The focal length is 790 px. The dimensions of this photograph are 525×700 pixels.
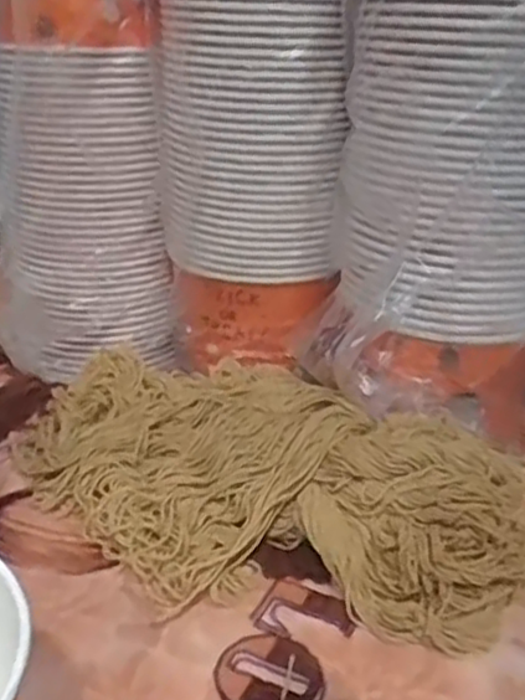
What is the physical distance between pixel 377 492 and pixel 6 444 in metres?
0.312

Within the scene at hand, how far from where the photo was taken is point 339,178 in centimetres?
57.2

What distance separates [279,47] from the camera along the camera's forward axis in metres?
0.562

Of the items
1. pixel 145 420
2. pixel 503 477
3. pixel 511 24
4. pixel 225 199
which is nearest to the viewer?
pixel 511 24

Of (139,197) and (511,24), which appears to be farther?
(139,197)

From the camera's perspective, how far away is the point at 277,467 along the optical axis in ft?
1.684

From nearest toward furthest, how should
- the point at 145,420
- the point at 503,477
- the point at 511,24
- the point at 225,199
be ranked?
the point at 511,24 < the point at 503,477 < the point at 145,420 < the point at 225,199

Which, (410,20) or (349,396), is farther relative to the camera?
(349,396)

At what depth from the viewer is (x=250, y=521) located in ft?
1.666

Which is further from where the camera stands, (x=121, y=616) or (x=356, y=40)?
(x=356, y=40)

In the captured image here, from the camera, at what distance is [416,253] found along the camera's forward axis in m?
0.523

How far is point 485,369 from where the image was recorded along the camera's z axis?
0.556 metres

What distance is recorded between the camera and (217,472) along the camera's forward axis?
521mm

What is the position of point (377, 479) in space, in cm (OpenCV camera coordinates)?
(7.2, 8.1, 49.5)

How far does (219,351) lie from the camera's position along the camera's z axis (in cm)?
68.5

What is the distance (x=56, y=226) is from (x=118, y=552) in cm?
30.5

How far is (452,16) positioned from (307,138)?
15.9cm

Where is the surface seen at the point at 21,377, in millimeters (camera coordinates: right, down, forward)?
(-221, 25, 734)

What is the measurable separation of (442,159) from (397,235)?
0.058 metres

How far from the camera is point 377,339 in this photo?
0.544 m

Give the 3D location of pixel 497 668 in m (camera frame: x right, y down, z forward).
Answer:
(0.131, 0.177, 0.444)

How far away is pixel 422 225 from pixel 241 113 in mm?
176

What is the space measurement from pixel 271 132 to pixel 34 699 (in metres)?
0.408
